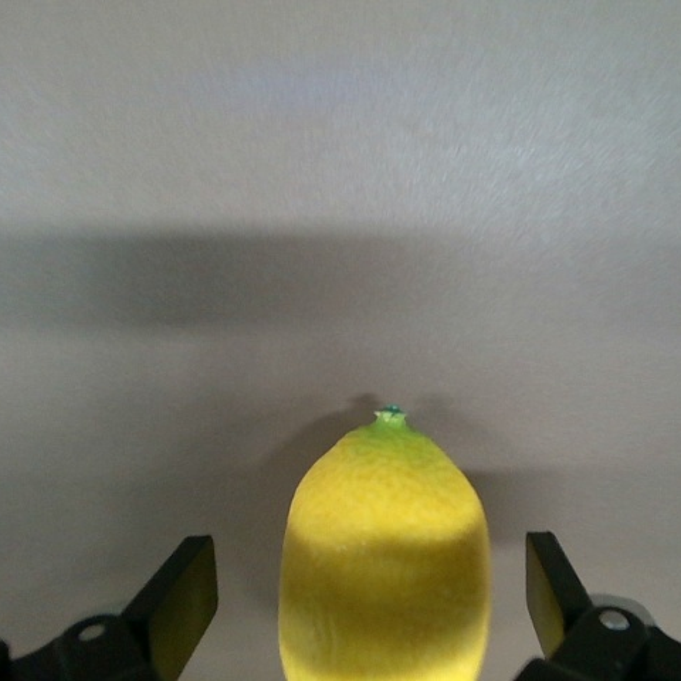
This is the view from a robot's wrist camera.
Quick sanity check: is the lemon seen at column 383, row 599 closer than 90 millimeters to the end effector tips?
yes
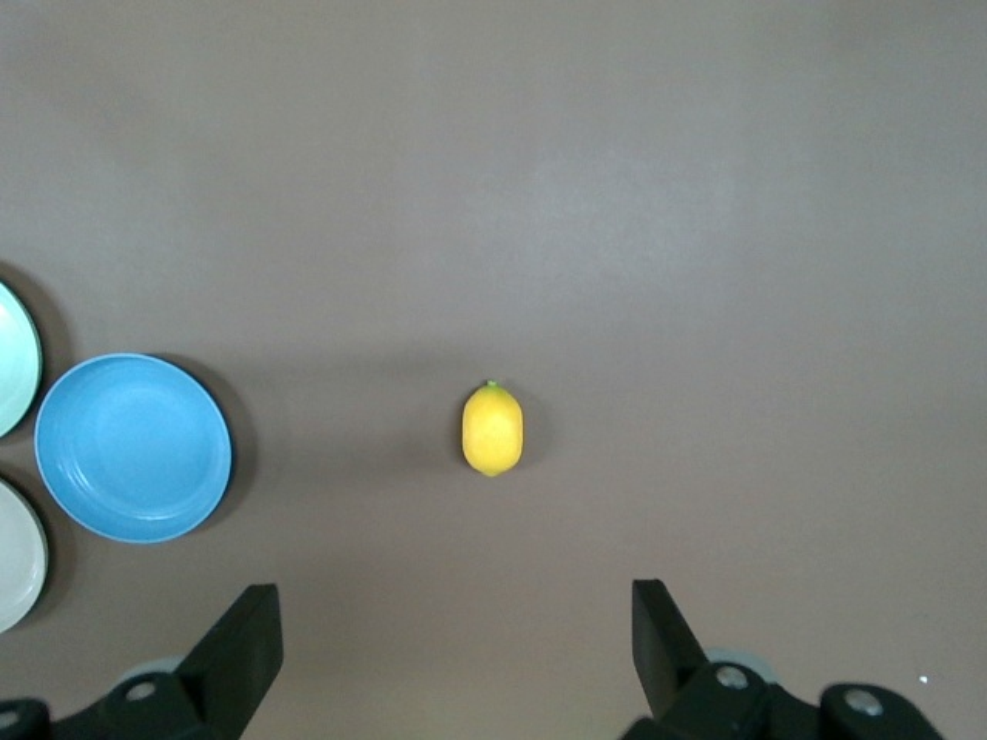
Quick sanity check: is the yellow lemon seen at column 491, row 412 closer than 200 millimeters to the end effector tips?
no
